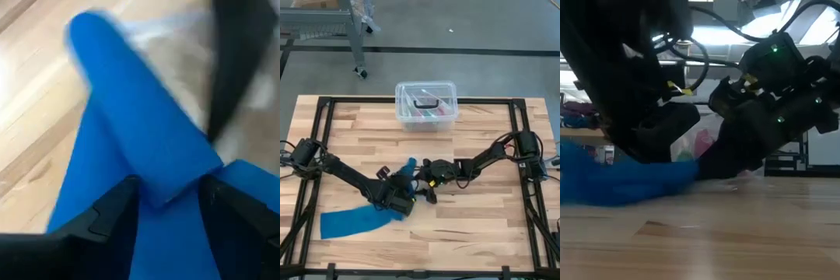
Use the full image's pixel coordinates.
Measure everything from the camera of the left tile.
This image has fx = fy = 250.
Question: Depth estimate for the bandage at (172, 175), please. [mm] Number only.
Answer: 116

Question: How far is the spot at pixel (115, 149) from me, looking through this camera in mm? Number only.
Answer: 136

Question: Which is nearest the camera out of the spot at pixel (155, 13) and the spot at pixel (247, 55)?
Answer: spot at pixel (247, 55)

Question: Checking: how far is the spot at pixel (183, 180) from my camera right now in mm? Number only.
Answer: 114

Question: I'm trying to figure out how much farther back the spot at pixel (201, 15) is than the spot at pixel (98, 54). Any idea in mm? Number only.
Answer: 28

